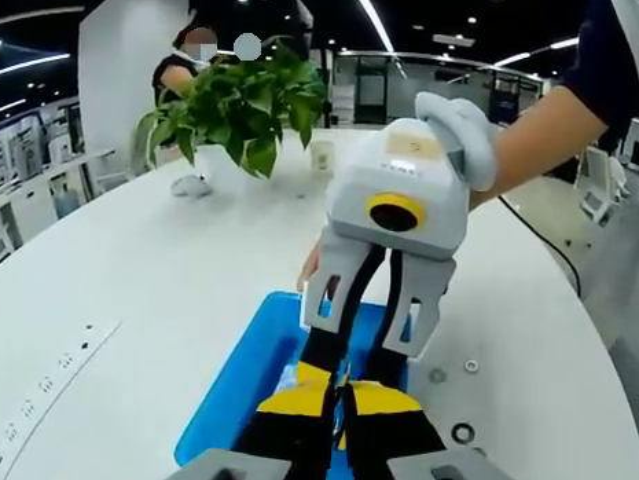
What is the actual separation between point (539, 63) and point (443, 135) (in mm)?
6800

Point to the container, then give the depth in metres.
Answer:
[232, 395], 0.178 metres

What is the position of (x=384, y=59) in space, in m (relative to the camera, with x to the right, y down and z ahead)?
(1.289, -3.797, 5.143)

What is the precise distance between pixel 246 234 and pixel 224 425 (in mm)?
340

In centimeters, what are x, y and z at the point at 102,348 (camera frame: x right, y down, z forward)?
(-24.4, 11.6, 23.9)

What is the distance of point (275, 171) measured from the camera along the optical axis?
0.81 meters

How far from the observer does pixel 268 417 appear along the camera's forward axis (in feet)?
0.26

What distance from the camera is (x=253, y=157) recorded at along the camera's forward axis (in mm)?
513

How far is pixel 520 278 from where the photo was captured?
0.34 m

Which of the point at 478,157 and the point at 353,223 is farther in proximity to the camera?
the point at 353,223

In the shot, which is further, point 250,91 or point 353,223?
point 250,91

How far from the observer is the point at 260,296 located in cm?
32.9

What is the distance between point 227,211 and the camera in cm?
56.3

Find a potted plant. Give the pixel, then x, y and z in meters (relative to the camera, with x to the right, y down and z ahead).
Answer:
(235, 112), at (-0.152, -0.230, 0.472)

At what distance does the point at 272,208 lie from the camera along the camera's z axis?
56.4cm

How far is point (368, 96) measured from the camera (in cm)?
557.6

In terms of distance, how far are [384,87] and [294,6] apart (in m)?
4.76

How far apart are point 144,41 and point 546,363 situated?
3836mm

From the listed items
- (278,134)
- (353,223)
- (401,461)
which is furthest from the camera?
(278,134)
